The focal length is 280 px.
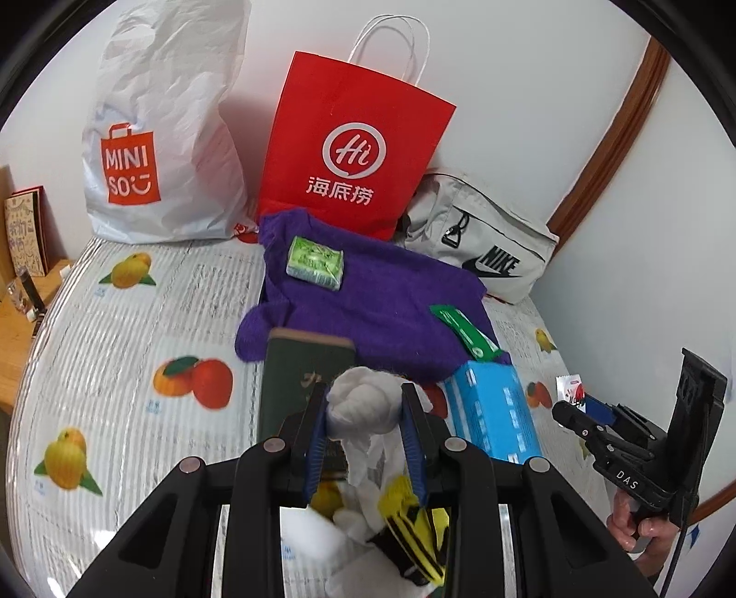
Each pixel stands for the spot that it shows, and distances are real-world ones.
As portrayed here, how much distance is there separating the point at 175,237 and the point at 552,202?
832mm

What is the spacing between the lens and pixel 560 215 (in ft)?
1.962

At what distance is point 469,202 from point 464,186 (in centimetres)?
2.9

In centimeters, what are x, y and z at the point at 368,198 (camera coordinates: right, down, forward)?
(0.7, -18.1, 39.4)

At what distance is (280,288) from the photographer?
327mm

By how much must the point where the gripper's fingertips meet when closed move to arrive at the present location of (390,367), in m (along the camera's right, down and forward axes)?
(0.030, 0.017, 0.174)

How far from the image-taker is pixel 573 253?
604 millimetres

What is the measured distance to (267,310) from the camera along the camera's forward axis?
0.273 metres

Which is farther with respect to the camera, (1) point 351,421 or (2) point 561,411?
(2) point 561,411

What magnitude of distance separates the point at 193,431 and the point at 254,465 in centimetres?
19.6

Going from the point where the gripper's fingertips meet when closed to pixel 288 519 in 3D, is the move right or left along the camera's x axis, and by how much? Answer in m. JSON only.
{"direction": "left", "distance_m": 0.050}

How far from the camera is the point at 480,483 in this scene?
0.056 m

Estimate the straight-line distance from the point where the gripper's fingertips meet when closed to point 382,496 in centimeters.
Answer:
11.5

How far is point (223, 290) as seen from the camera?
0.310 meters

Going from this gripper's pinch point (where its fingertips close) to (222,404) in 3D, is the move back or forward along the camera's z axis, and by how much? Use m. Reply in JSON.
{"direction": "forward", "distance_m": 0.101}

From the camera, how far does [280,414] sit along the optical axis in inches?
7.49

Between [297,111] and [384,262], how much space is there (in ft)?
0.865

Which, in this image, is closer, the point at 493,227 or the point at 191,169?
the point at 191,169

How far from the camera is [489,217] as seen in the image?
431 millimetres

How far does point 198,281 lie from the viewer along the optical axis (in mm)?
301

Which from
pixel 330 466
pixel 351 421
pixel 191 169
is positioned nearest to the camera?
pixel 351 421

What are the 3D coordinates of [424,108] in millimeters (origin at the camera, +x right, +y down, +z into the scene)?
(81, -280, 293)

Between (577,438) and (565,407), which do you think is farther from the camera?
(577,438)

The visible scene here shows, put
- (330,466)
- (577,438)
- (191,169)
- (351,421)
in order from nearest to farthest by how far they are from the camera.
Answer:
1. (351,421)
2. (330,466)
3. (191,169)
4. (577,438)

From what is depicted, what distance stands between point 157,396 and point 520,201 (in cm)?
78.0

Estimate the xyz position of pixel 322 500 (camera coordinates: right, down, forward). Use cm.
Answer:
(-3.7, 16.0, 21.1)

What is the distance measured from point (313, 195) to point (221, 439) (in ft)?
1.092
